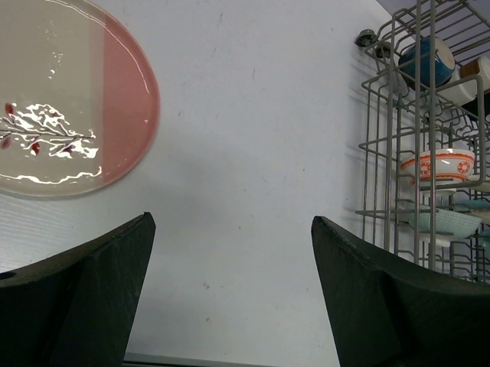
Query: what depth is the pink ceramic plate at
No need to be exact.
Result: 0.30 m
